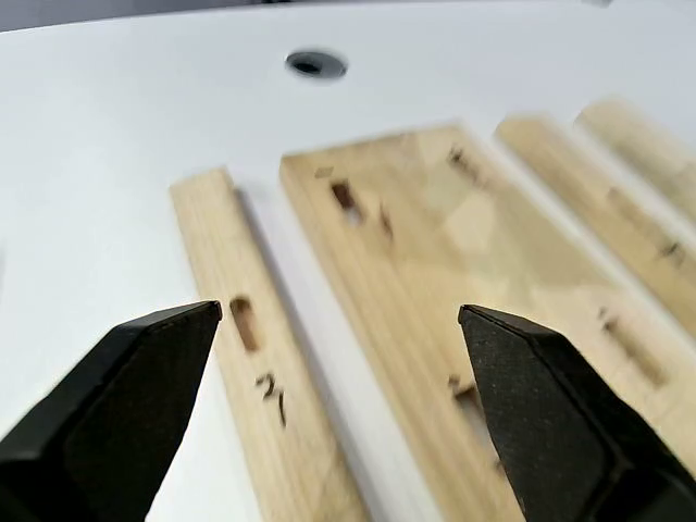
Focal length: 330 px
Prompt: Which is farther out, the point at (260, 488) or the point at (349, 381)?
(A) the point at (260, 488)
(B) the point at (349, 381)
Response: (B) the point at (349, 381)

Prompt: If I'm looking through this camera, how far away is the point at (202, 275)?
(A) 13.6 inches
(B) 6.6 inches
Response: (B) 6.6 inches

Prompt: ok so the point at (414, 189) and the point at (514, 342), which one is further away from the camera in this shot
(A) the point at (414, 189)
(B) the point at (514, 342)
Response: (A) the point at (414, 189)

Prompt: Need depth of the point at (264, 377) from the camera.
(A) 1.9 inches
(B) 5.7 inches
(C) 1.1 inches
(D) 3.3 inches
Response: (B) 5.7 inches

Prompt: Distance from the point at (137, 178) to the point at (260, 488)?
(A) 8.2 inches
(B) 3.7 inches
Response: (A) 8.2 inches

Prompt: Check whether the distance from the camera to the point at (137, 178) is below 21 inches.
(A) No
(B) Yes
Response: (B) Yes

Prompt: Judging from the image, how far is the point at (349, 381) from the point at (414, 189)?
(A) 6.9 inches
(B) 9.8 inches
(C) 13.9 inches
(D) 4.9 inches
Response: (D) 4.9 inches

